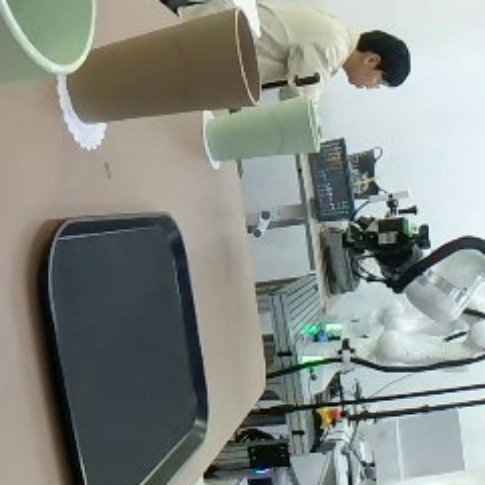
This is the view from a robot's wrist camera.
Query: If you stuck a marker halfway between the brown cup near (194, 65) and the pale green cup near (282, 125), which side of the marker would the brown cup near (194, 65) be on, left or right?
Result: left
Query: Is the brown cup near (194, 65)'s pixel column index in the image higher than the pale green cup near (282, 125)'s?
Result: no
